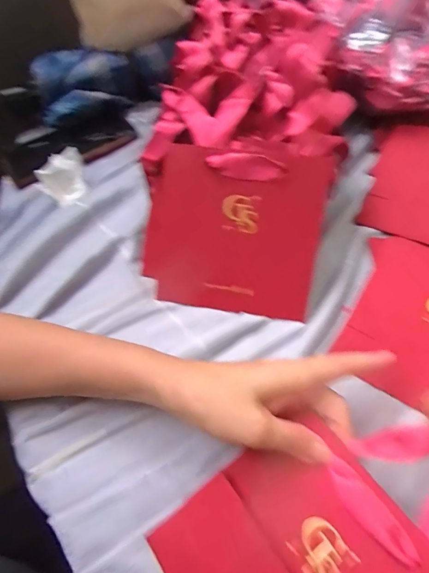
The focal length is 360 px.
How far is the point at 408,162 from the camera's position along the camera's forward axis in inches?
15.55

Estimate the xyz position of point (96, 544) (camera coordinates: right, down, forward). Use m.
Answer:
(-0.078, 0.170, 0.235)

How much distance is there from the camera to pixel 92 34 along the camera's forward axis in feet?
1.531

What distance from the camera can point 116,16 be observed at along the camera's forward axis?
41.7 cm

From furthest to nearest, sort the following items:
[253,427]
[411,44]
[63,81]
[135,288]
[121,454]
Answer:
[63,81]
[411,44]
[135,288]
[121,454]
[253,427]

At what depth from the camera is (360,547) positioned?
20.3 centimetres

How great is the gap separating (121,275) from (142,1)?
326mm

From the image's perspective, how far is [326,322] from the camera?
31.0 cm

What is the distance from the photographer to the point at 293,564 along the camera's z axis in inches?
8.17

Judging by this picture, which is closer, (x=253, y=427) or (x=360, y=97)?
(x=253, y=427)

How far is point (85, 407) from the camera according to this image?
28.1 centimetres

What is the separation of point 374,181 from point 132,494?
0.379m

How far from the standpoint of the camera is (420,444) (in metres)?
0.212

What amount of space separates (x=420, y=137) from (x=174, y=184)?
11.40 inches

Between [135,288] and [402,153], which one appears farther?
[402,153]

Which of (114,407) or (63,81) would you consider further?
(63,81)

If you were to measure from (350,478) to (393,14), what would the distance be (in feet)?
1.528

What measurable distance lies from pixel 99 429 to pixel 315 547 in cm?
16.7

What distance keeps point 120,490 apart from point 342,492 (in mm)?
150

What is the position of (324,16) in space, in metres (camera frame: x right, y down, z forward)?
(0.122, -0.298, 0.393)

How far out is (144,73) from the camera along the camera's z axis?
48.3 centimetres

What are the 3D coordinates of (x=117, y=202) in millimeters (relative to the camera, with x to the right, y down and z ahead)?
(-111, -96, 406)

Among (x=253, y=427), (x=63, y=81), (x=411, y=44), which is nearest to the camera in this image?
(x=253, y=427)
